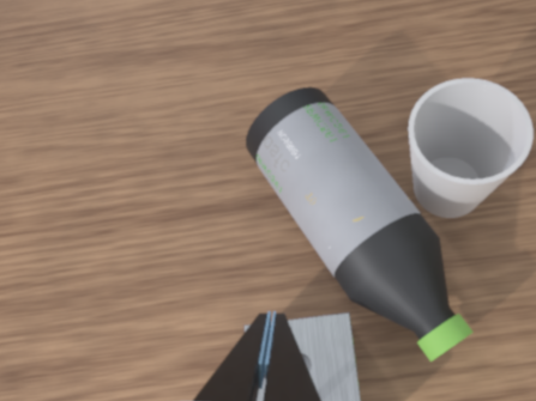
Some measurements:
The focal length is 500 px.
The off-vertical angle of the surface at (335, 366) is 90 degrees.
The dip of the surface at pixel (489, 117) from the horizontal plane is 82 degrees.
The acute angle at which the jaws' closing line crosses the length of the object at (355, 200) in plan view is 58 degrees.
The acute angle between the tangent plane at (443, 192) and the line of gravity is 8 degrees.
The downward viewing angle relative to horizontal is 64 degrees.
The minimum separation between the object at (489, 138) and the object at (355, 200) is 0.5 inches.
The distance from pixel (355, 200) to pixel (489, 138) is 4.2 inches.
